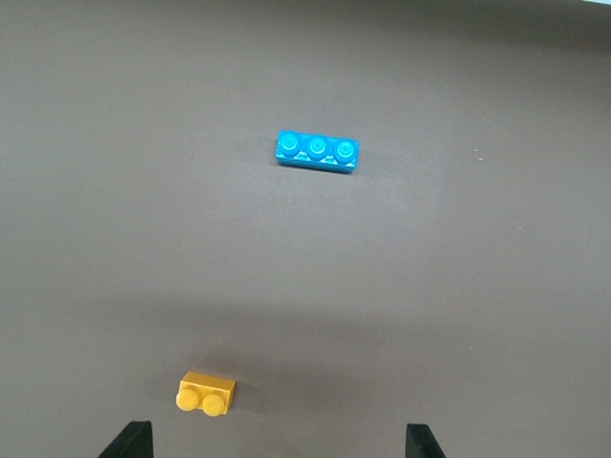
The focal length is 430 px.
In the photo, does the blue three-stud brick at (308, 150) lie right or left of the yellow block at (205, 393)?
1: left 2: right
2

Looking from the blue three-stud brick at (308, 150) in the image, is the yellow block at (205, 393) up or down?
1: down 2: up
1

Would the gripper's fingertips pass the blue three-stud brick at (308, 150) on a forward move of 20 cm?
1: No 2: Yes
1

